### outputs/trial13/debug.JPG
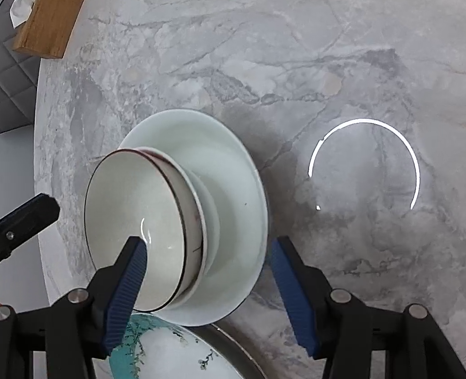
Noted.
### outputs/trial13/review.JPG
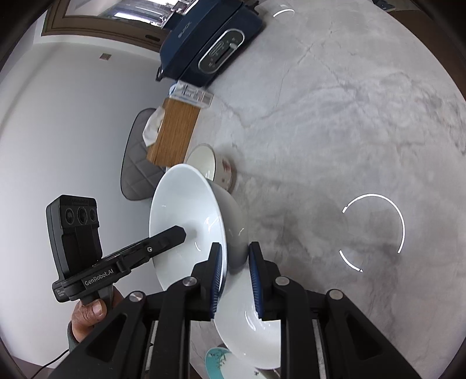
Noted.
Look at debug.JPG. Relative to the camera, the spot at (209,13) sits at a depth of 24 cm.
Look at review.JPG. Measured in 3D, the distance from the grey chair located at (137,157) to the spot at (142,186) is 15 cm.
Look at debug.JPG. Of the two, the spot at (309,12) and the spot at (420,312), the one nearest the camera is the spot at (420,312).
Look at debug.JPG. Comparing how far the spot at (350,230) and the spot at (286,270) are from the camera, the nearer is the spot at (286,270).
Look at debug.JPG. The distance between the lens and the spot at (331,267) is 19 cm.
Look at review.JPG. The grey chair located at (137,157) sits 77 cm from the camera.
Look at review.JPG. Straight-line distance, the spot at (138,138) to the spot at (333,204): 87 cm.
